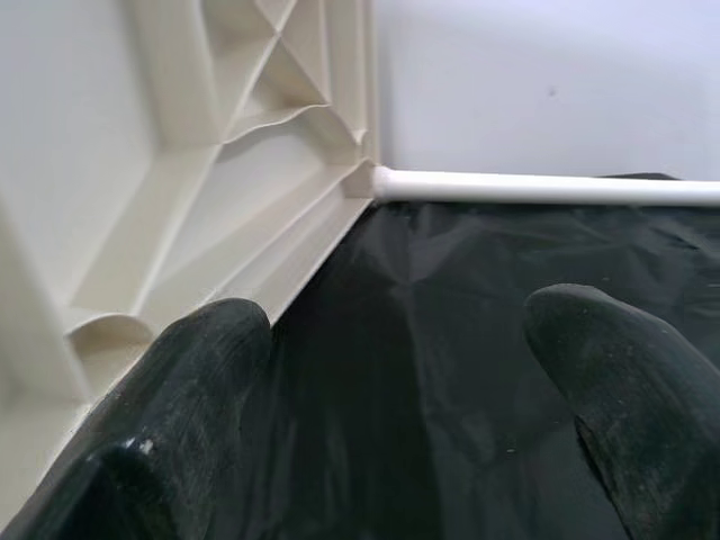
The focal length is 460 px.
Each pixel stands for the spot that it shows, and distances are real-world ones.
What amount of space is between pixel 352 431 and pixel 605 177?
19.73 inches

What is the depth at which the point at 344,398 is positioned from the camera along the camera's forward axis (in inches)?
11.44

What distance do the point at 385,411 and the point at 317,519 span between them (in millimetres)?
80

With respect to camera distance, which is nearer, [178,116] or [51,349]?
[51,349]

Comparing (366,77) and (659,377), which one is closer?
(659,377)

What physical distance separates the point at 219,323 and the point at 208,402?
16 mm

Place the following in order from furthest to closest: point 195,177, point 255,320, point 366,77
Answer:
point 366,77 → point 195,177 → point 255,320

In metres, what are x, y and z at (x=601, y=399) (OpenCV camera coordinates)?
(0.039, 0.022, 0.073)

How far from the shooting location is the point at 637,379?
66 millimetres

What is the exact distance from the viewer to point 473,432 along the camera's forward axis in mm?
257

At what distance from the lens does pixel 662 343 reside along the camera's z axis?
67mm

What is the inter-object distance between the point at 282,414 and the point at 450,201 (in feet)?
1.192

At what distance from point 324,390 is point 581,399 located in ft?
0.772

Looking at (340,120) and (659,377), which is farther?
(340,120)

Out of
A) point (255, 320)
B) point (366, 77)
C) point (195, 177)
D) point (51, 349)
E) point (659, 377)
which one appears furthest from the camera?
point (366, 77)

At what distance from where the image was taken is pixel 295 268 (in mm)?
357

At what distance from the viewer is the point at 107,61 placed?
172 mm

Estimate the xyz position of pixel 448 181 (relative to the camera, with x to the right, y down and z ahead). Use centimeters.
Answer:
(10.8, -10.0, 55.4)

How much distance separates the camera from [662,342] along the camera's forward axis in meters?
0.067

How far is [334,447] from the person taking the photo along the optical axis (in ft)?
0.832

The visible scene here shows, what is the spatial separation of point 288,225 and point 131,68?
15.2 cm

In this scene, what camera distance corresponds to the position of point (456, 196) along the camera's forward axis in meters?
0.555

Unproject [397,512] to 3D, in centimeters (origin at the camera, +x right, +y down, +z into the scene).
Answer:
(1.8, 11.8, 21.4)
